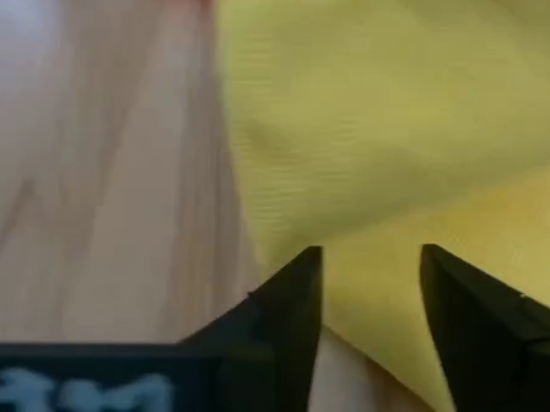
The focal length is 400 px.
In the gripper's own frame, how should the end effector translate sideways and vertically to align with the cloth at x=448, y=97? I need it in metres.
right by 0.038, up by 0.034
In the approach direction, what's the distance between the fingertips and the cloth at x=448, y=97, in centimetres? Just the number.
7.3
